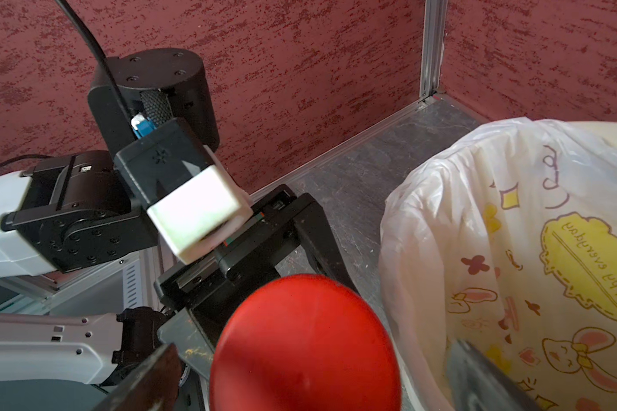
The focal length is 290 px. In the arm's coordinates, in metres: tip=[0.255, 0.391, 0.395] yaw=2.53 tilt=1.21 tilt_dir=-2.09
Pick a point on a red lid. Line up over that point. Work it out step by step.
Red lid: pixel (306, 373)
Going straight down, the gripper lands at: (312, 362)
Error right in the image: about -0.002 m
Error up in the image: about -0.004 m
Image right, in the arm's axes = (cos(yaw), sin(yaw)) = (cos(2.53), sin(2.53)) = (-0.819, 0.574)
Image up, in the arm's axes = (-sin(yaw), cos(yaw)) = (-0.574, -0.819)
Move = error right * image right + error up * image up = -0.002 * (-0.819, 0.574) + (-0.004) * (-0.574, -0.819) = (0.004, 0.002) m
New position = tip + move = (0.255, 0.391) + (0.004, 0.002) = (0.259, 0.393) m
Distance to move = sqrt(0.004^2 + 0.002^2) = 0.004 m
Lined up before moving (within 0.02 m)? 0.004 < 0.02, so yes
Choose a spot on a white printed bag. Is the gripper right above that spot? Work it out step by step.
White printed bag: pixel (529, 256)
Going straight down, the gripper lands at: (312, 362)
Error right in the image: about 0.163 m
Error up in the image: about 0.116 m
Image right, in the arm's axes = (cos(yaw), sin(yaw)) = (cos(2.53), sin(2.53)) = (-0.819, 0.574)
Image up, in the arm's axes = (-sin(yaw), cos(yaw)) = (-0.574, -0.819)
Move = error right * image right + error up * image up = 0.163 * (-0.819, 0.574) + 0.116 * (-0.574, -0.819) = (-0.200, -0.001) m
New position = tip + move = (0.255, 0.391) + (-0.200, -0.001) = (0.055, 0.390) m
Distance to move = sqrt((-0.200)^2 + (-0.001)^2) = 0.200 m
Lined up (within 0.02 m)? 0.200 >= 0.02, so no
